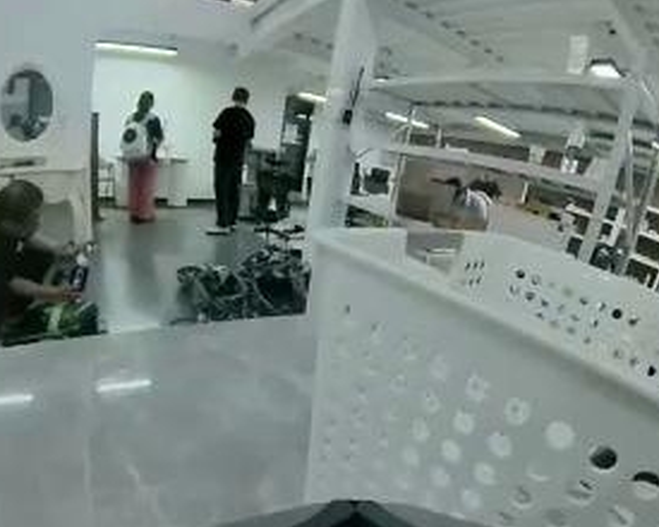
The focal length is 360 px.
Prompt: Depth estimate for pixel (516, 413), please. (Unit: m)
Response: Looks like 0.10 metres.

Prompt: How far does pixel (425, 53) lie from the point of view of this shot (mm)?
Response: It's 3825 millimetres away.

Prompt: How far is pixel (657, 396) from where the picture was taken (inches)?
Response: That's 3 inches.

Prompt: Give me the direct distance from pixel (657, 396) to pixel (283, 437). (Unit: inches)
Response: It comes to 12 inches.

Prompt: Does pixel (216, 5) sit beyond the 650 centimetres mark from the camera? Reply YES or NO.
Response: NO

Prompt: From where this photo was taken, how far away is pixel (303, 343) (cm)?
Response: I'd estimate 50 centimetres.

